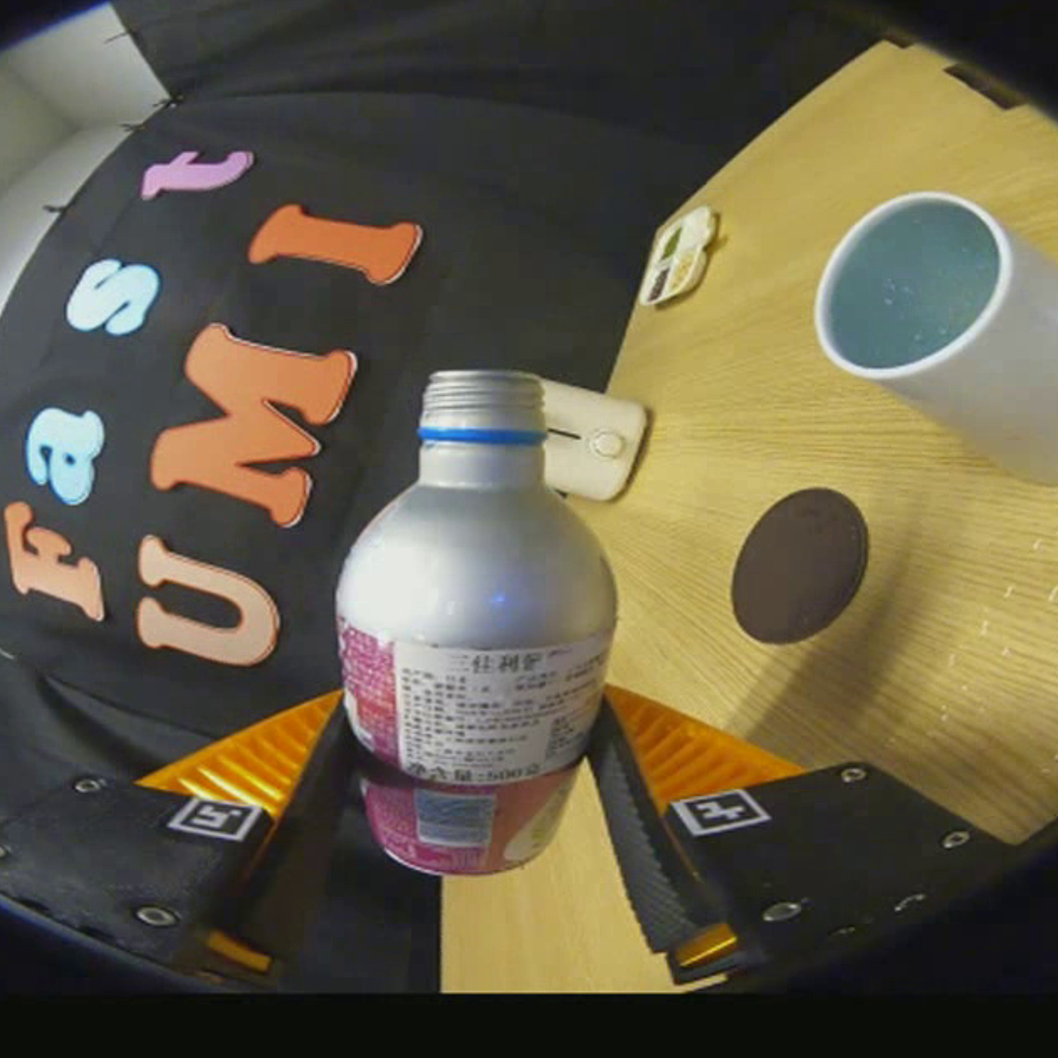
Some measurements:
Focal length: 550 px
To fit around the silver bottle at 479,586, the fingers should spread 5.8 cm.
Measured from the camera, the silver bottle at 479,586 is 10.2 cm away.
